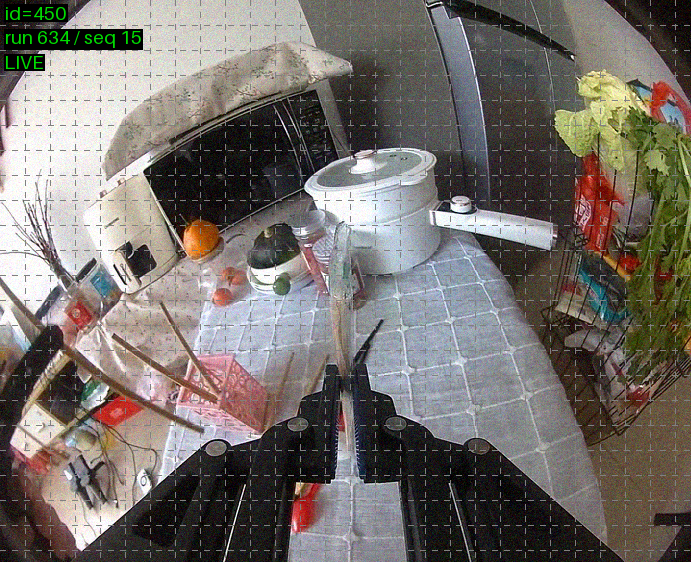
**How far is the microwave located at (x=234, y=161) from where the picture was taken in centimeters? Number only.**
50.0

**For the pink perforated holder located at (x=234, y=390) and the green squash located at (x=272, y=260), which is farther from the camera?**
green squash

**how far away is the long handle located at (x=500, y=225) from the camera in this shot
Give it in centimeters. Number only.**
33.7

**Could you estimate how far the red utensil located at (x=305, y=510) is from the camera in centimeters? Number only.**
22.4

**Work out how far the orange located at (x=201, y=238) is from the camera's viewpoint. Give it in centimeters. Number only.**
45.3

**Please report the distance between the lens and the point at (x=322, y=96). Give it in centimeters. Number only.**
72.3

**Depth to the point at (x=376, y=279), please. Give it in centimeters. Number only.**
47.6

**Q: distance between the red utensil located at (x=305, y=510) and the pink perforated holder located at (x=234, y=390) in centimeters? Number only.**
16.5

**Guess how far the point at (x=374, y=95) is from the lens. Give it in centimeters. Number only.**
56.9

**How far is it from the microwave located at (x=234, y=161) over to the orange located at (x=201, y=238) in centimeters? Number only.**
20.4

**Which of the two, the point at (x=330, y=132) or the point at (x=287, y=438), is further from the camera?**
point at (x=330, y=132)

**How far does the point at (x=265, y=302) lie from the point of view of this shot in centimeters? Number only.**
51.8

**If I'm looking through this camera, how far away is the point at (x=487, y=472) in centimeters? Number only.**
5.5

